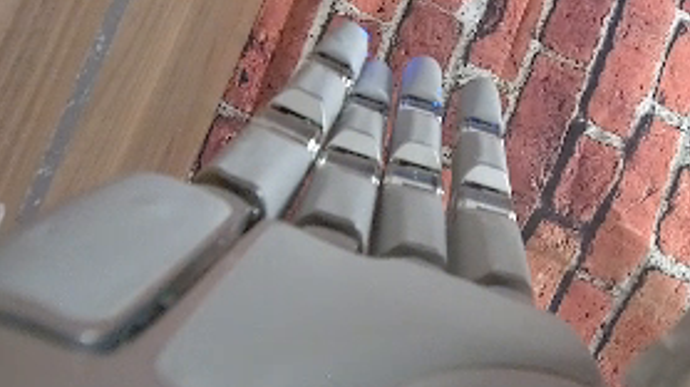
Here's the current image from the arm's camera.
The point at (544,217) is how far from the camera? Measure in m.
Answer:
Approx. 0.571 metres.
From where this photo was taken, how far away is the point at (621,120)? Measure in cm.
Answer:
Approx. 53.8 centimetres.
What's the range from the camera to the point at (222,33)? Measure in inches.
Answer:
Approx. 19.2 inches.
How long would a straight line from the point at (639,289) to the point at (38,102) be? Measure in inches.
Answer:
Approx. 22.3 inches.
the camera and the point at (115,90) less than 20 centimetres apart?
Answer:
Nope.
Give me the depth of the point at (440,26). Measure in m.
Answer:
Approx. 0.552 metres.
